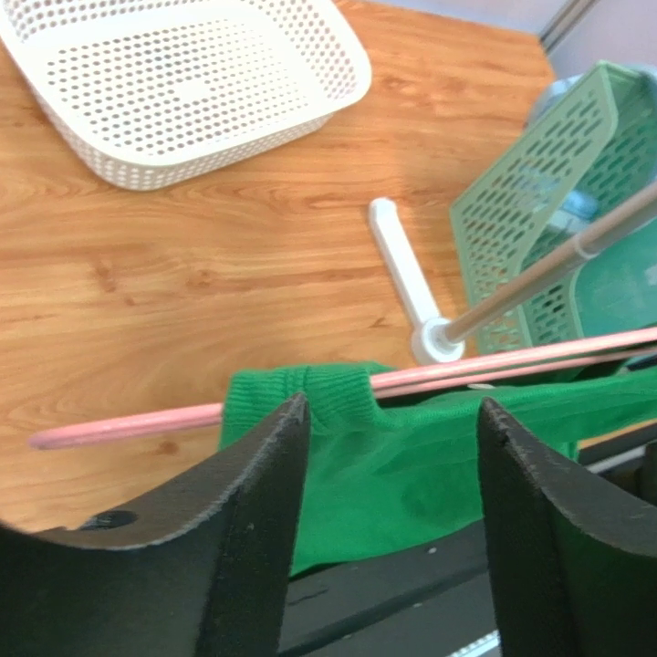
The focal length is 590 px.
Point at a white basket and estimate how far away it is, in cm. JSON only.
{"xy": [182, 83], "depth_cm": 65.7}
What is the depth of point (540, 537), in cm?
8.3
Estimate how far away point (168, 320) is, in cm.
56.0
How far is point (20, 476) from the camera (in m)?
0.461
